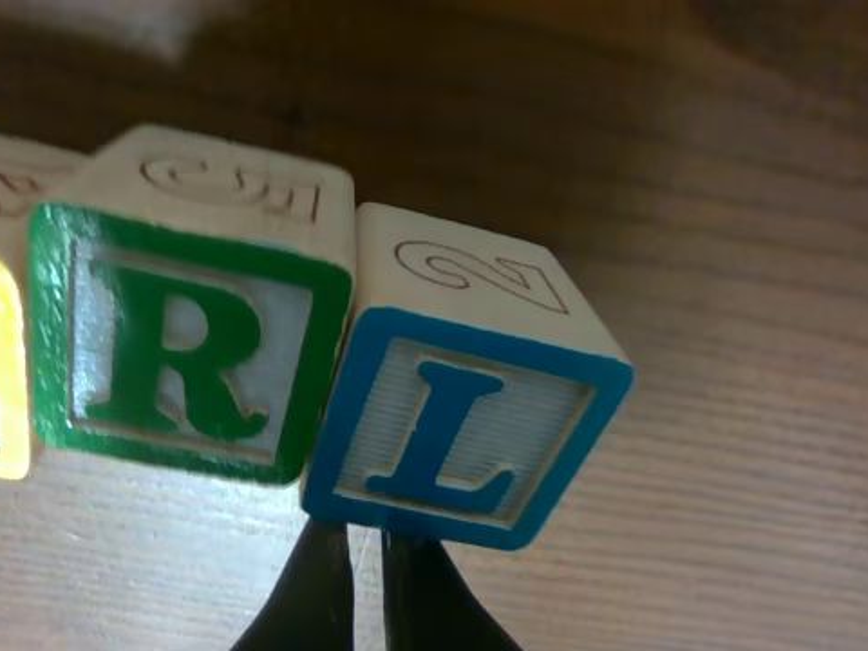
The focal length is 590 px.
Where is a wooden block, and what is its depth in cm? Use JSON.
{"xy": [483, 380], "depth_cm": 6.1}
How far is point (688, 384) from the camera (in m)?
0.098
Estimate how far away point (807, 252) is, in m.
0.086
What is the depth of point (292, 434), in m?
0.063
